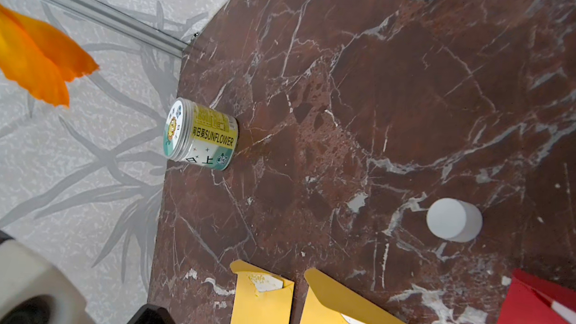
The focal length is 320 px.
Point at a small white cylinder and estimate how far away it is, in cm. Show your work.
Position in the image: (453, 217)
Edges: (449, 240), (459, 201)
Size in pixels = √((459 - 449)² + (240 - 201)²) = 40 px
Actual size ≈ 2.3 cm
Distance from the camera = focal length · actual size / size in pixels = 320 · 2.3 / 40 = 18.4 cm
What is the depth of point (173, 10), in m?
0.696
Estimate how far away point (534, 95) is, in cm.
18.7
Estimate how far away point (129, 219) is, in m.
0.732
